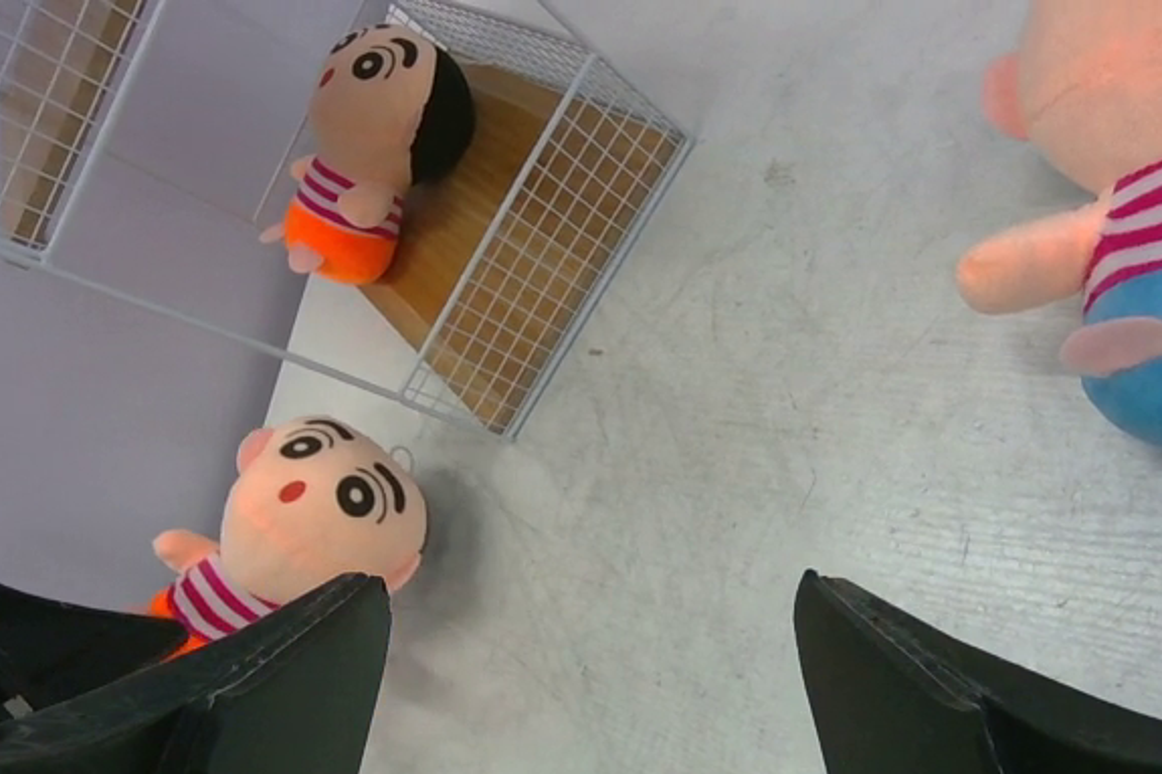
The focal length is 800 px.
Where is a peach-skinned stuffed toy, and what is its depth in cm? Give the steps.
Position in the image: (324, 506)
Edge pixels: (160, 559), (414, 484)
Span in the image = √((414 − 160)² + (559 − 484)²) = 265 px
Real span ≈ 14.3 cm
Distance = focal length × real span / span in the image = 800 × 14.3 / 265 = 43.2 cm
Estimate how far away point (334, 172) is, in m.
0.526
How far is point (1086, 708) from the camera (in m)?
0.082
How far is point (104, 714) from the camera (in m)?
0.080
